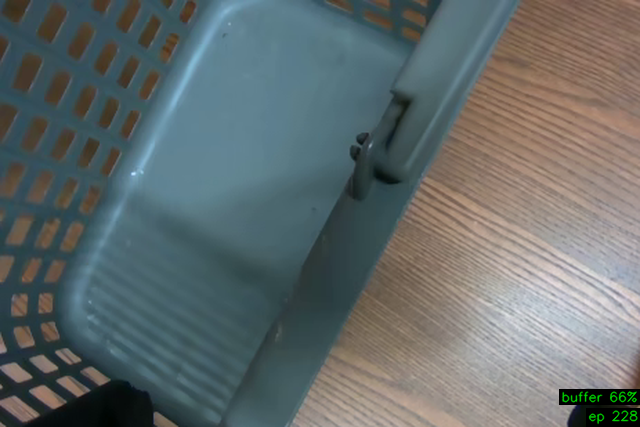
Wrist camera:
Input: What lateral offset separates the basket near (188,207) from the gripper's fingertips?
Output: Left 5.8 inches.
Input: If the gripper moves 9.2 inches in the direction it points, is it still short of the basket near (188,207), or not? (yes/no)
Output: Yes.
